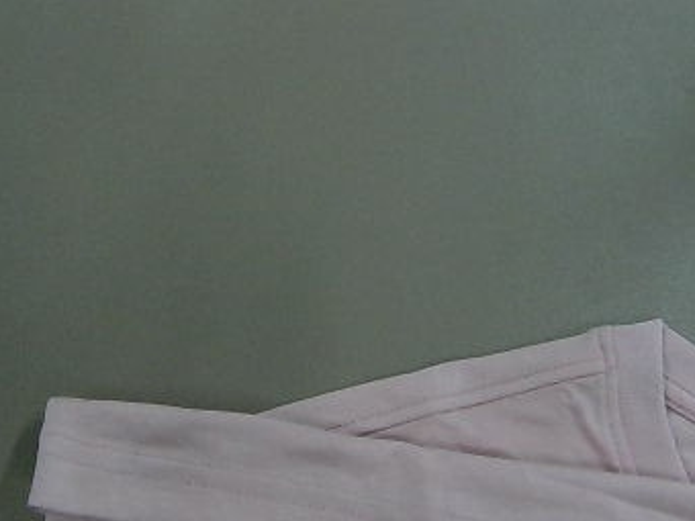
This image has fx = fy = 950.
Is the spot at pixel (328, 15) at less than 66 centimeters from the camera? Yes
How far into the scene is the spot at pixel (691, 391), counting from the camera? 31.2 centimeters
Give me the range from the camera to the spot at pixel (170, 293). 29.6 centimeters
